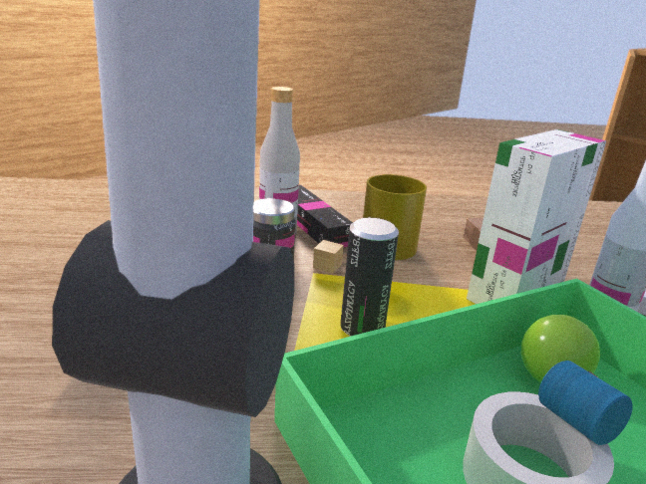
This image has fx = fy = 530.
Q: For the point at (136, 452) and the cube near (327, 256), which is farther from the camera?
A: the cube near (327, 256)
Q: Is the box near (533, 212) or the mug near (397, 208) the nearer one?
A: the box
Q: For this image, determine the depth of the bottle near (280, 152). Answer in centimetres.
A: 75.9 cm
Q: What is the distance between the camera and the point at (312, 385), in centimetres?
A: 48.0 cm
